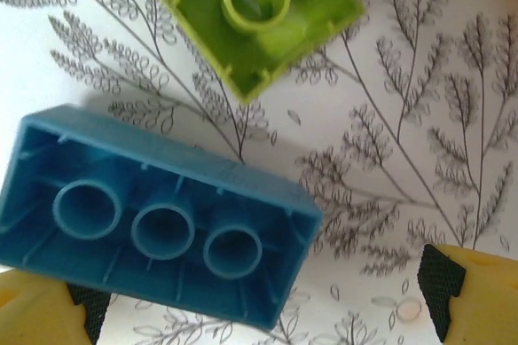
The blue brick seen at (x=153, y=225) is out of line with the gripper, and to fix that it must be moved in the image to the right.
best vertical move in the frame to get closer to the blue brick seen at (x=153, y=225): up
